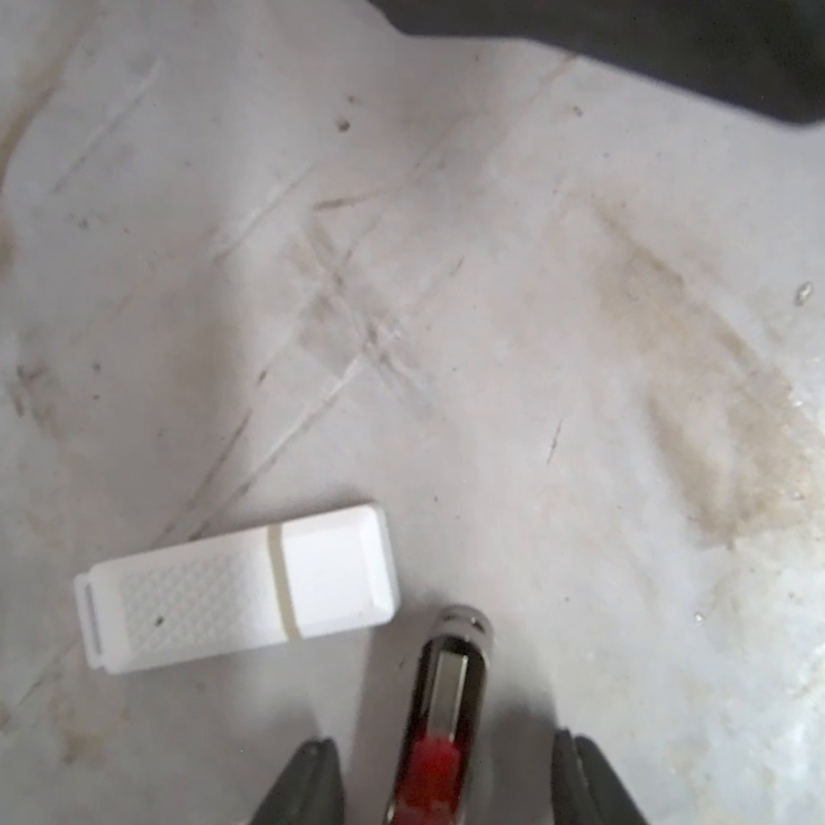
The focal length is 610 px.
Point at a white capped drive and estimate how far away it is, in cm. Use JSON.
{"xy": [238, 589], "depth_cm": 9.7}
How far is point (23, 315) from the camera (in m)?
0.11
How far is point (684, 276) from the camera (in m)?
0.10
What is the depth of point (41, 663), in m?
0.10
